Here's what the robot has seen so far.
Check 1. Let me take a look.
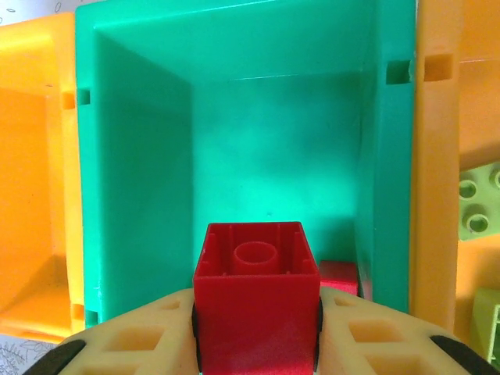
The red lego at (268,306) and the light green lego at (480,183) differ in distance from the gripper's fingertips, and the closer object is the red lego.
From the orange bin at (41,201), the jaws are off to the right as seen in the photo.
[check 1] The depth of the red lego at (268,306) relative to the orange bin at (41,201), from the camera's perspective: closer.
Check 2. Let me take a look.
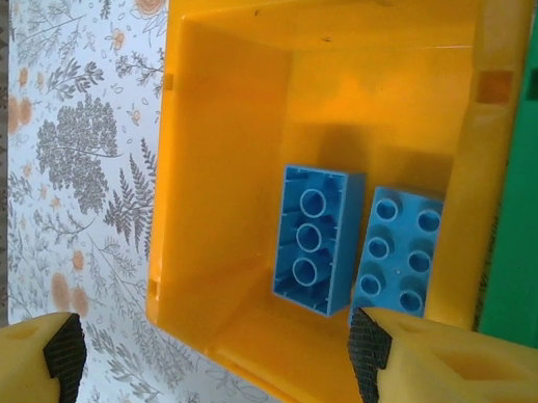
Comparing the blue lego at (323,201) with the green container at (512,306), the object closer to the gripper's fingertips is the green container.
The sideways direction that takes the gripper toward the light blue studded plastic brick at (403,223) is right.
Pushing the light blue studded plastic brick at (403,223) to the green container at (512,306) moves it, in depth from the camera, closer
